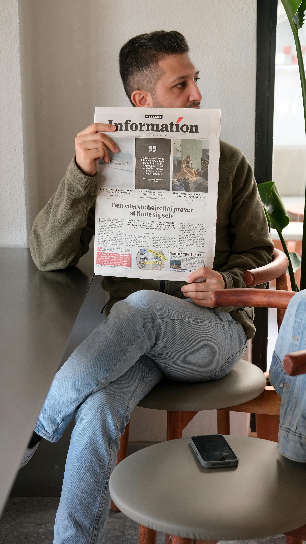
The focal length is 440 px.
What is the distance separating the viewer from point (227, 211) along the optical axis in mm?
1211

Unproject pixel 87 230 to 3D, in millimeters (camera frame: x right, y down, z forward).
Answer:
(-188, -119, 1268)

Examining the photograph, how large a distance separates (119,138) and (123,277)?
386mm

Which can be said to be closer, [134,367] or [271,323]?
[134,367]

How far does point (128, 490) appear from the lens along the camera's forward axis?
0.65m

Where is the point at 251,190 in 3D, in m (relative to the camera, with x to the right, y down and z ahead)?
(0.27, -0.23, 1.23)

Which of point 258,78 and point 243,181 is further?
point 258,78

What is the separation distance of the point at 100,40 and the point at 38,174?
1.65ft

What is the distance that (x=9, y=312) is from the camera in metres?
0.81

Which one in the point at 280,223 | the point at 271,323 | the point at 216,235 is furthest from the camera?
the point at 271,323

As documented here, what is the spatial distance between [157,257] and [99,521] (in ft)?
1.79

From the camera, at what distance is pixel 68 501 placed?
796 mm

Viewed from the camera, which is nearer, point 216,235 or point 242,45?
point 216,235

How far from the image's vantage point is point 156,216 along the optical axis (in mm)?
1006

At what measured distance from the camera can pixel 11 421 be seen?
0.45 meters

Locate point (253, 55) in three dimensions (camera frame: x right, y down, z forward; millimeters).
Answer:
(344, -741, 1515)

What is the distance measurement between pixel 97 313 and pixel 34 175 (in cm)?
54

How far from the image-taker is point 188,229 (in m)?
1.00

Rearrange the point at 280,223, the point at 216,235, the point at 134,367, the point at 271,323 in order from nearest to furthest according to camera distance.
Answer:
the point at 134,367 < the point at 216,235 < the point at 280,223 < the point at 271,323

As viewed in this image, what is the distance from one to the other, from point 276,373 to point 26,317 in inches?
18.1

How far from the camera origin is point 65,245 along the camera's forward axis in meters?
1.14

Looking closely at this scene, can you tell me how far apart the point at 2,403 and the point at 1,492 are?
146mm

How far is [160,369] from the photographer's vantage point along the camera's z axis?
103 cm
